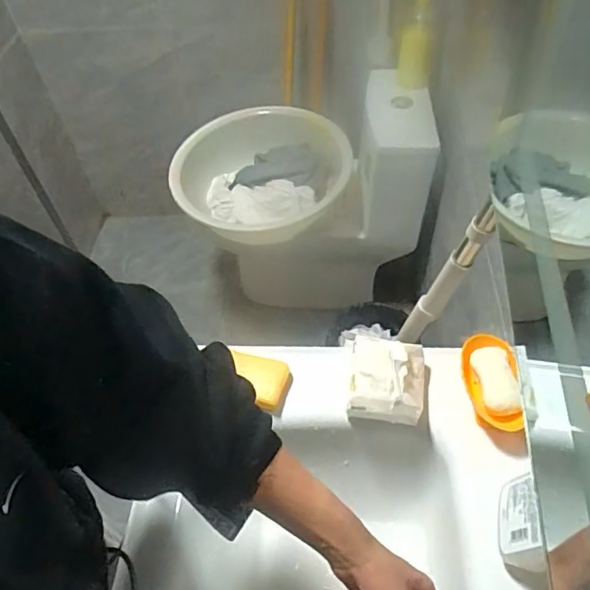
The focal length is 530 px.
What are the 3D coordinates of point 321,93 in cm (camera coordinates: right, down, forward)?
(7.9, -60.4, 159.7)

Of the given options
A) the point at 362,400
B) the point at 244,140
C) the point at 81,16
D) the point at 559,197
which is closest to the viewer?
the point at 362,400

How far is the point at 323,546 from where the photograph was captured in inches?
18.55

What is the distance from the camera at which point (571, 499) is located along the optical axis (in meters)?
0.62

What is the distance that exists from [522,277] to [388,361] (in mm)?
902

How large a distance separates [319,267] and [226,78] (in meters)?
0.70

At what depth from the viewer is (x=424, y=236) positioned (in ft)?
5.00

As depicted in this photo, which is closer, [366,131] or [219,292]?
[366,131]

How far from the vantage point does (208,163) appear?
1.45 metres

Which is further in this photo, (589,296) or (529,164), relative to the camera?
(589,296)

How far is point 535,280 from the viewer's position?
4.515ft

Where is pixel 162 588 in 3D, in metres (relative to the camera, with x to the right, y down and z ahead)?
(-0.141, 0.313, 0.560)

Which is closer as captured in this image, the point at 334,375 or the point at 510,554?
the point at 510,554

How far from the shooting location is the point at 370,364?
652 mm

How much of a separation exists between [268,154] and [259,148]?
45 mm

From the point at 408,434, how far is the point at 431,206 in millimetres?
920

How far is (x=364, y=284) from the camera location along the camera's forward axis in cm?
156.6

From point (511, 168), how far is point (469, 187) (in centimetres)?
11.3

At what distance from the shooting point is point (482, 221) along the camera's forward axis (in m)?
0.56

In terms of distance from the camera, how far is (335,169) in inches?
56.18

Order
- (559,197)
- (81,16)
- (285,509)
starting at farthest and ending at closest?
(81,16)
(559,197)
(285,509)

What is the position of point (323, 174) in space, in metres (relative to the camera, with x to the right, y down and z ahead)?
(0.076, -0.318, 1.394)

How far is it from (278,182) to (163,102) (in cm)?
72.0
